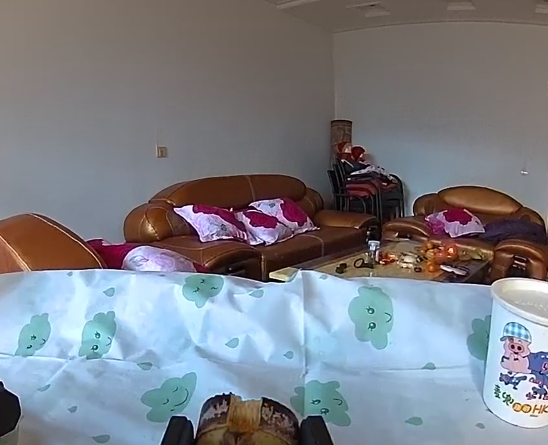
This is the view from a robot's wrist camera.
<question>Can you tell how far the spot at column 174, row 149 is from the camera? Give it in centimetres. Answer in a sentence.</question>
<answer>The spot at column 174, row 149 has a depth from the camera of 310.5 cm.</answer>
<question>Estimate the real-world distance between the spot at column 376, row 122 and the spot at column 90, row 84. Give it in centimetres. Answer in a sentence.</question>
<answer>Going straight from the spot at column 376, row 122 to the spot at column 90, row 84 covers 318.1 cm.</answer>
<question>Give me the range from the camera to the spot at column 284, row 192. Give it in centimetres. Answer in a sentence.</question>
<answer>The spot at column 284, row 192 has a depth from the camera of 366.7 cm.</answer>
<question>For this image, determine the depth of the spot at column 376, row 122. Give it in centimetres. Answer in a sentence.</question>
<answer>The camera is separated from the spot at column 376, row 122 by 452.5 cm.</answer>
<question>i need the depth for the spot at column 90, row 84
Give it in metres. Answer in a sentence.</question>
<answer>The spot at column 90, row 84 lies at roughly 2.515 m from the camera.</answer>
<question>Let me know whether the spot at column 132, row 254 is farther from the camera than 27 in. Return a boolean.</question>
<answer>True</answer>
